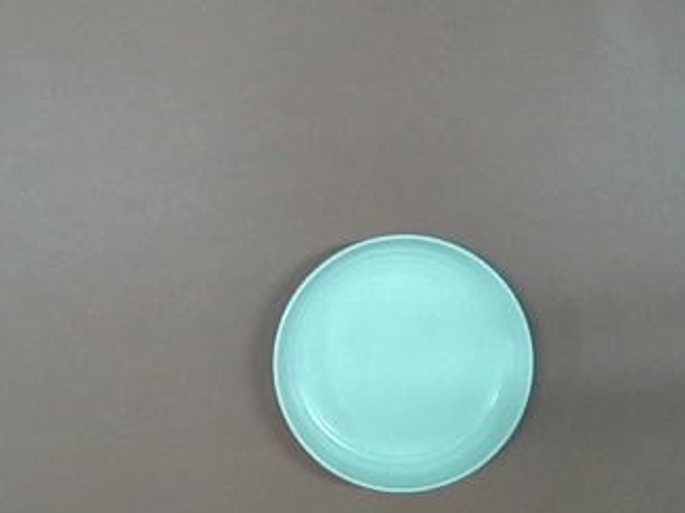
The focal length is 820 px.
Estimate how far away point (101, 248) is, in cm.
64.8
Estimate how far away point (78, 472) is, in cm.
65.6
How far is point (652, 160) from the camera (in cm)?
63.9
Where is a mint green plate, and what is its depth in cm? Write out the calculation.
Pixel: (405, 344)
Edges: (275, 363), (533, 363)
Span in the image = 533 − 275 = 258 px
Physical span ≈ 19.7 cm
Depth = focal length × physical span / span in the image = 820 × 19.7 / 258 = 62.6 cm
